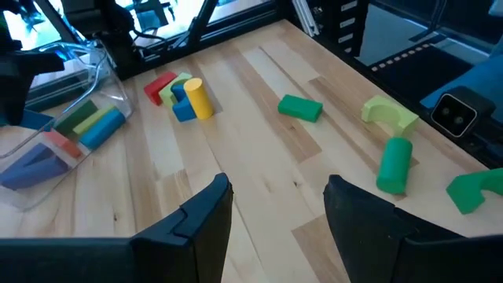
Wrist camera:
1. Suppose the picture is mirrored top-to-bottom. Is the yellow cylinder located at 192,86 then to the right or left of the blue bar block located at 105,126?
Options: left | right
right
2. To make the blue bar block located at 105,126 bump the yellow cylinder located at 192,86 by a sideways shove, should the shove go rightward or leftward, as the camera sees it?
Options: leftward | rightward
rightward
